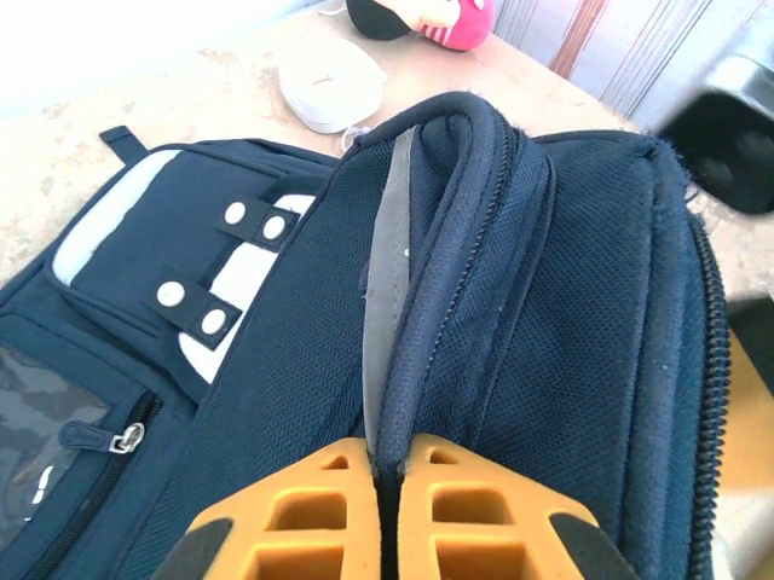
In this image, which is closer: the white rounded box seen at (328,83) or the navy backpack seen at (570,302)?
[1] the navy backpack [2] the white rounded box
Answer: 1
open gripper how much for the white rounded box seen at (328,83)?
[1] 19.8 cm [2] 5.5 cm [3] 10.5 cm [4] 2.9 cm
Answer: 3
